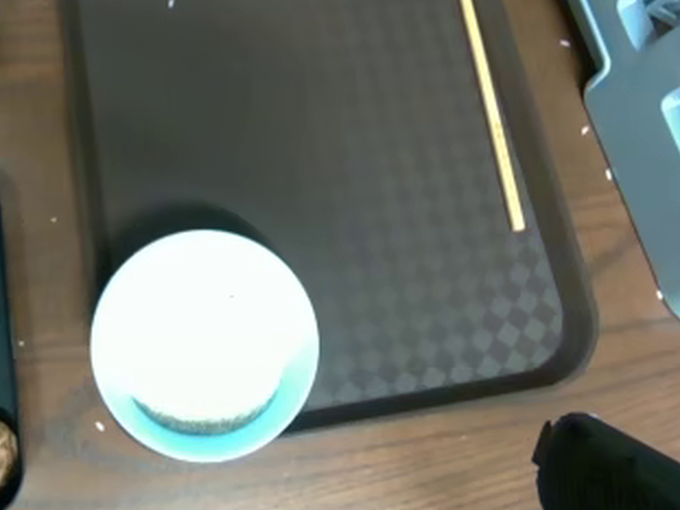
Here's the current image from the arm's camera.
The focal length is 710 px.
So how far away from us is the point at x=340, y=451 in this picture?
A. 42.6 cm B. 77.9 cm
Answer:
A. 42.6 cm
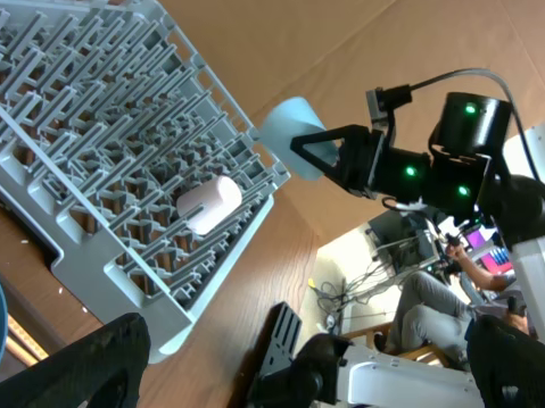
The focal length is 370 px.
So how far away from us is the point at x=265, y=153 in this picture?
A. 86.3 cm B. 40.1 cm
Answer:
A. 86.3 cm
